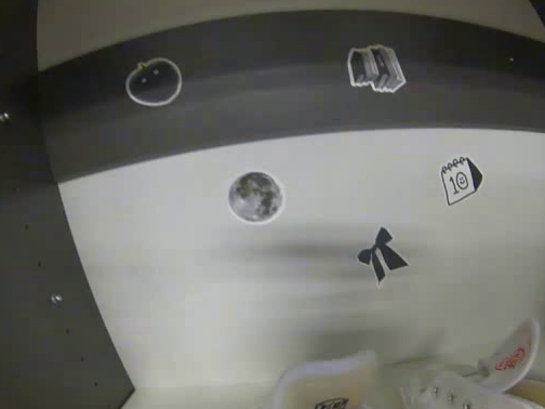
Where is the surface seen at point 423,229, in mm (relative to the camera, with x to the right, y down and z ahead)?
(122, 18, 261)

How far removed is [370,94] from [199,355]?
0.939 ft

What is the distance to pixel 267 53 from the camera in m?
0.235

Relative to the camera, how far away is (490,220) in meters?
0.260

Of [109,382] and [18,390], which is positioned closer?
[18,390]

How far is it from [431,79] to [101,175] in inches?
10.62

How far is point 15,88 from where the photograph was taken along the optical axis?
0.647 ft

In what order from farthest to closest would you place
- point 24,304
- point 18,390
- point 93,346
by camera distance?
point 93,346, point 24,304, point 18,390

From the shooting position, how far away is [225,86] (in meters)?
0.238

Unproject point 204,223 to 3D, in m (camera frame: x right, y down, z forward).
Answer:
(-0.050, 0.015, 0.256)

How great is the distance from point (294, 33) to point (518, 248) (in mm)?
282

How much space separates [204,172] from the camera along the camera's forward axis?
0.249 metres

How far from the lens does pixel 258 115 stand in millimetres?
243

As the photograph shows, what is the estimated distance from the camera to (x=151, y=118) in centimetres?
24.0

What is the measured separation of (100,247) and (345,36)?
269mm

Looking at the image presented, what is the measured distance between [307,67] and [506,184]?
0.196 m

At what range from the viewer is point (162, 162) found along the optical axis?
24.7 cm

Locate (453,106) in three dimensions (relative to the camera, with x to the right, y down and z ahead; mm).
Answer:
(143, -97, 243)

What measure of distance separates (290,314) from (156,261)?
121 millimetres

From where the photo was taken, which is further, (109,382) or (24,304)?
(109,382)

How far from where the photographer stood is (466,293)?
27.3 cm

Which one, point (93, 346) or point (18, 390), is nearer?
point (18, 390)

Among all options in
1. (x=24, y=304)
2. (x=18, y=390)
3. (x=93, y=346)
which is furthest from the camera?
(x=93, y=346)
